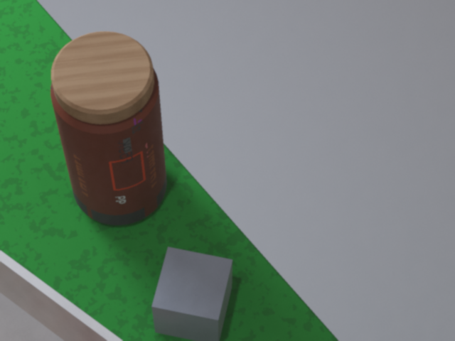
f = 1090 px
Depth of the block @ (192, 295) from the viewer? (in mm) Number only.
714
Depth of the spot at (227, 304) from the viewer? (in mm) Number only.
753
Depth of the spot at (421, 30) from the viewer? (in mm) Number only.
1749
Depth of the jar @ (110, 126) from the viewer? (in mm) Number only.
677
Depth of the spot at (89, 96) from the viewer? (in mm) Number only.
668
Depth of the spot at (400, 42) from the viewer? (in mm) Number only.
1737
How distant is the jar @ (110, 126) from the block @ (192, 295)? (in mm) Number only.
126
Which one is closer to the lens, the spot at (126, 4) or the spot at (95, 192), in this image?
spot at (95, 192)
